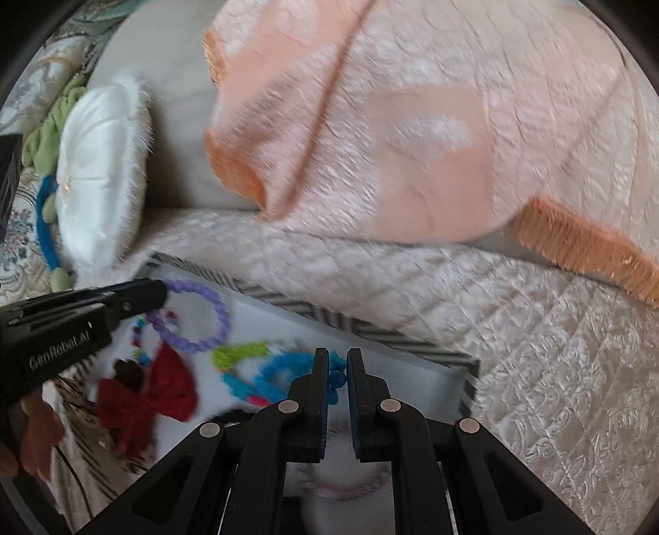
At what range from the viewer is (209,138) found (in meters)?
0.203

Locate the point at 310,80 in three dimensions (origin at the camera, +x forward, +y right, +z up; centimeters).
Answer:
(15.0, -1.7, 17.0)

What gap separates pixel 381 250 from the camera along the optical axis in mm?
241

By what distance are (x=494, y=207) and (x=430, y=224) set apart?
60 millimetres

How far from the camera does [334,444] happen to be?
0.139 m

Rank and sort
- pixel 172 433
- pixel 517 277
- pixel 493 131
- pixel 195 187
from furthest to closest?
pixel 195 187, pixel 517 277, pixel 172 433, pixel 493 131

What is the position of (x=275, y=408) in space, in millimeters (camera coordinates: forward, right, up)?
(76, -19, -38)

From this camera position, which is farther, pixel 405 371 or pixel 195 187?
pixel 195 187

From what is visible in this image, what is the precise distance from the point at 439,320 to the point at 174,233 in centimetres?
39.0

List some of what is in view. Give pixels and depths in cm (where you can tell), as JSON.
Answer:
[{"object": "peach blanket", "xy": [412, 124], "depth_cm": 15.6}, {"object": "red bow", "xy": [153, 391], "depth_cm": 15.6}, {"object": "quilted cream bedspread", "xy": [556, 350]}]

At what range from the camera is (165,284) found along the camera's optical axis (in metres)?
0.147

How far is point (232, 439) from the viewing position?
0.216ft

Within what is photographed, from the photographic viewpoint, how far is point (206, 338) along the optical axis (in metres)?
0.201

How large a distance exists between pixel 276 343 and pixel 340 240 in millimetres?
127

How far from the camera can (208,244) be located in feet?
0.997

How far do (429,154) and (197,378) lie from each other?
0.838 feet

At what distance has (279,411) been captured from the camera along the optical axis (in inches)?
2.94

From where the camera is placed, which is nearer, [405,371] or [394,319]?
[405,371]
